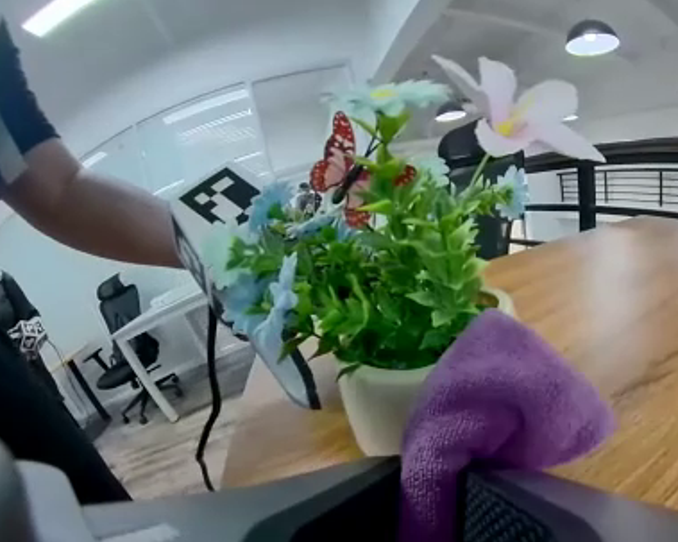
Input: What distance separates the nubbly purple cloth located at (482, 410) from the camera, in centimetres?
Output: about 7.7cm
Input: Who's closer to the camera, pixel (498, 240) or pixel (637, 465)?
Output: pixel (637, 465)
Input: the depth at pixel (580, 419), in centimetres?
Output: about 6.2cm
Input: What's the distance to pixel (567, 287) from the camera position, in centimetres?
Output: about 25.9cm
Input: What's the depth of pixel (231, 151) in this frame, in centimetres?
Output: about 270.3cm
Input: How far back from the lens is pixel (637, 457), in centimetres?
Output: about 6.1cm
